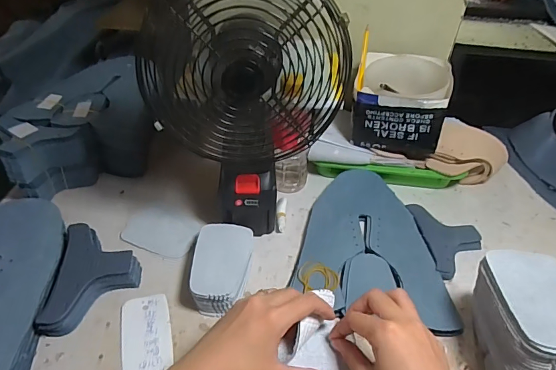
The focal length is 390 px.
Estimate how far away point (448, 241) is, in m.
0.529
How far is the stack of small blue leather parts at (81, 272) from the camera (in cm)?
47.1
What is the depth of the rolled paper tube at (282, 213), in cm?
57.1
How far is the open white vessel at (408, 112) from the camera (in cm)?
63.1
